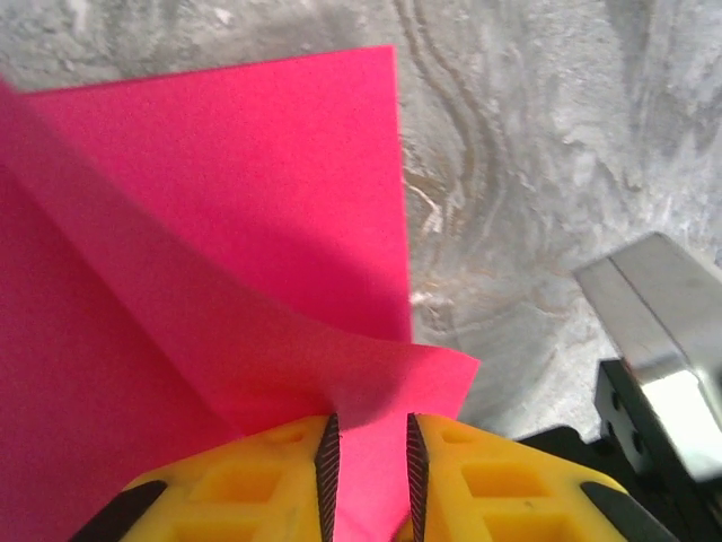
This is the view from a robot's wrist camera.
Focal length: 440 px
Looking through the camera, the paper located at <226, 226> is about 7.9 cm away.
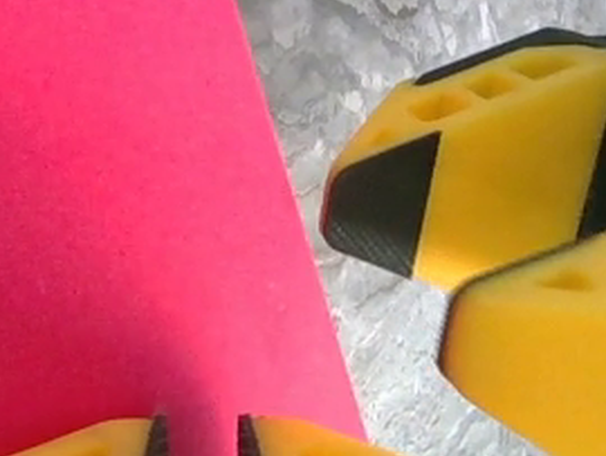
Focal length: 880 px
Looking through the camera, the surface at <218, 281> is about 9.8 cm away.
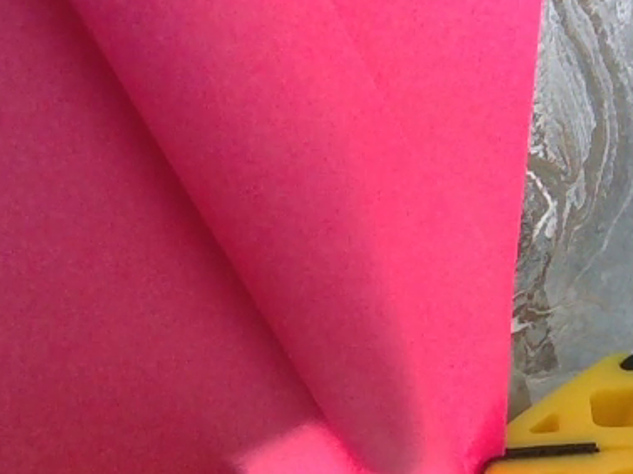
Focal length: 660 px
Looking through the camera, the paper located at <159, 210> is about 7.3 cm away.
